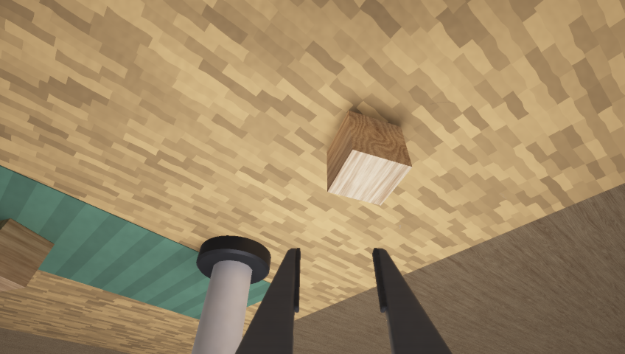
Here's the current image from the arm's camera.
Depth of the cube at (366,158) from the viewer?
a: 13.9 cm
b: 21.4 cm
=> b
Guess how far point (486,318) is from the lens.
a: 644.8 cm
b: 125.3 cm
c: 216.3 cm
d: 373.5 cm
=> c
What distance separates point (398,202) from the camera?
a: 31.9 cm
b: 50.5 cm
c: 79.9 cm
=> a
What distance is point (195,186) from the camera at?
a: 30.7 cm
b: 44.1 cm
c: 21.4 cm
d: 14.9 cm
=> a
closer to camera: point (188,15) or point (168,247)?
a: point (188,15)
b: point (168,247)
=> a
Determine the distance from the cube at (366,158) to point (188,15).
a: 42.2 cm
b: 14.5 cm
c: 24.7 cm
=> b
